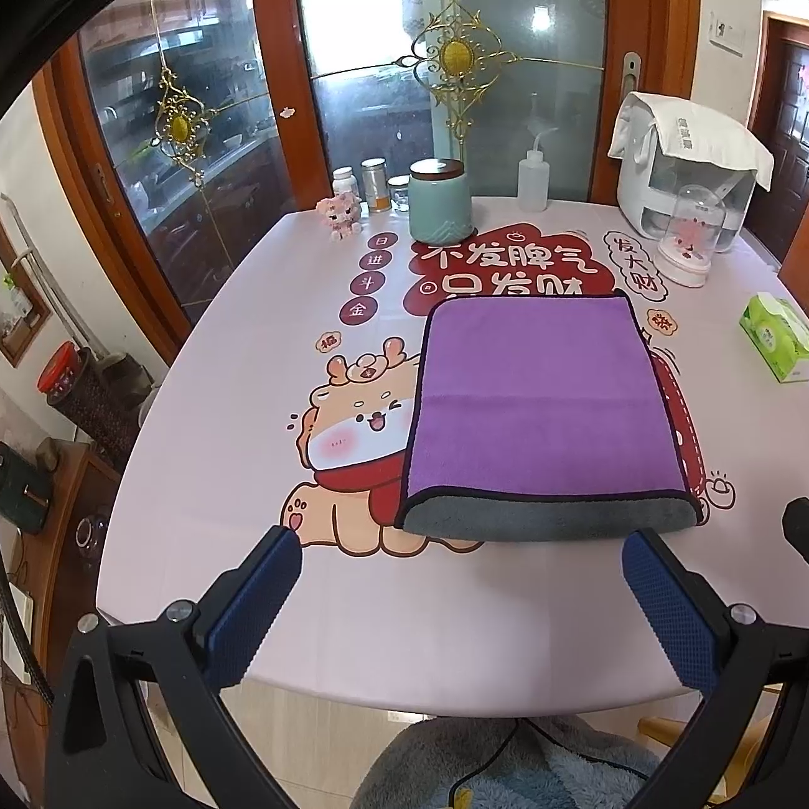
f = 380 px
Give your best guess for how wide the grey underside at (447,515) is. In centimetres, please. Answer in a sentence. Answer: The grey underside at (447,515) measures 3.5 centimetres across.
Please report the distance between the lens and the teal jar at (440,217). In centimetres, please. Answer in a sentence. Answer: The teal jar at (440,217) is at a depth of 55.9 centimetres.
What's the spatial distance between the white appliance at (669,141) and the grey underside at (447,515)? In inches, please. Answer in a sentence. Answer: The white appliance at (669,141) and the grey underside at (447,515) are 26.0 inches apart.
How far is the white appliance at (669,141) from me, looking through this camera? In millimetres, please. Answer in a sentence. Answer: In camera coordinates, the white appliance at (669,141) has a depth of 433 millimetres.
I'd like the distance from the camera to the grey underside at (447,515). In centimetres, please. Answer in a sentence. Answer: The grey underside at (447,515) appears at a camera distance of 32.9 centimetres.
